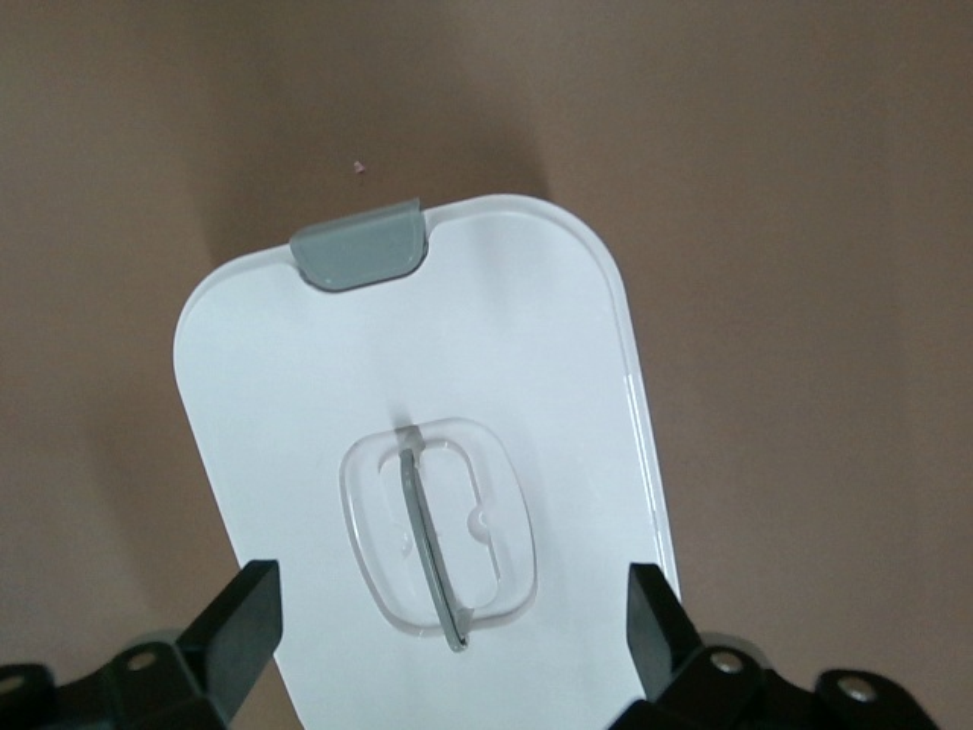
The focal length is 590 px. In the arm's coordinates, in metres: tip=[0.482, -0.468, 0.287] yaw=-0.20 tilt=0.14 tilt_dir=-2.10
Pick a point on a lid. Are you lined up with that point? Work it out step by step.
Lid: at (502, 350)
Going straight down, the gripper lands at: (483, 433)
Gap right in the image ≈ 0.011 m
Gap up in the image ≈ 0.043 m
Image right, in the arm's axes = (cos(yaw), sin(yaw)) = (cos(-0.20), sin(-0.20)) = (0.980, -0.199)
Image up, in the arm's axes = (-sin(yaw), cos(yaw)) = (0.199, 0.980)
Move = gap right × image right + gap up × image up = 0.011 × (0.980, -0.199) + 0.043 × (0.199, 0.980) = (0.019, 0.040) m
Goal = tip + move = (0.482, -0.468) + (0.019, 0.040) = (0.501, -0.428) m
Distance to move = √(0.019² + 0.040²) = 0.044 m
Lined up (within 0.02 m)? 0.044 ≥ 0.02, so no
